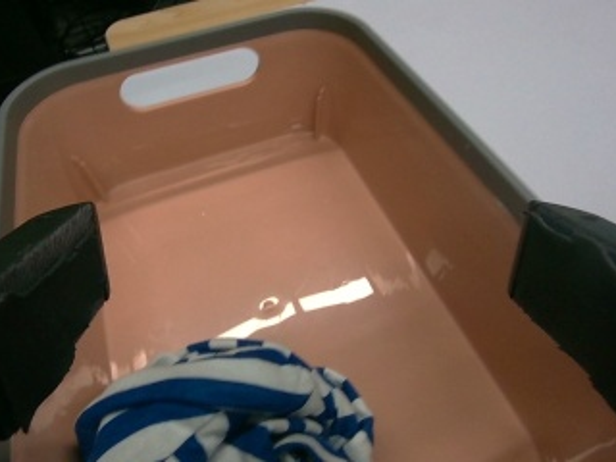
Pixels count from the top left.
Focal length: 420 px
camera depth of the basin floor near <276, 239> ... 25.5 centimetres
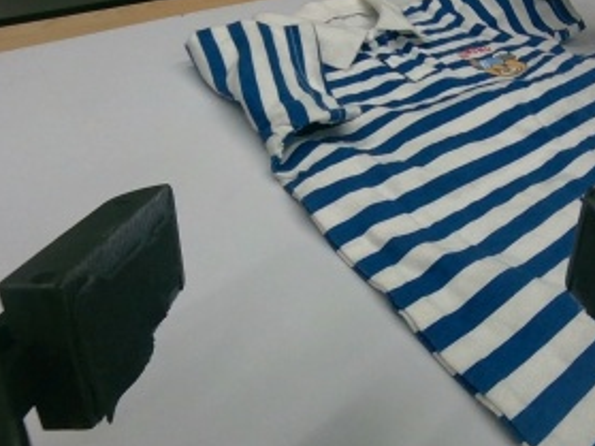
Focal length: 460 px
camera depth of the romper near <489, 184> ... 21.1 centimetres
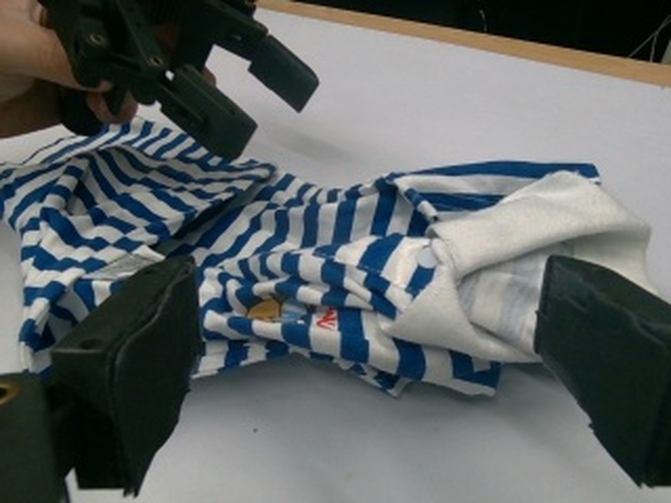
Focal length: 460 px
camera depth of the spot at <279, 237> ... 23.3 centimetres
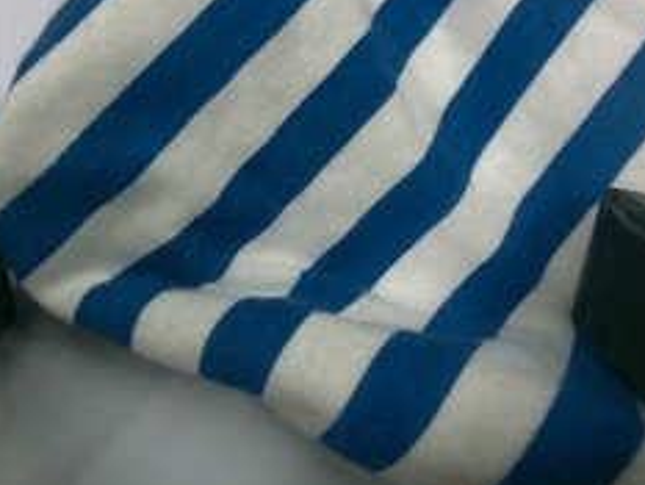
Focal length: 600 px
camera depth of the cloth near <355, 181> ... 8.9 centimetres
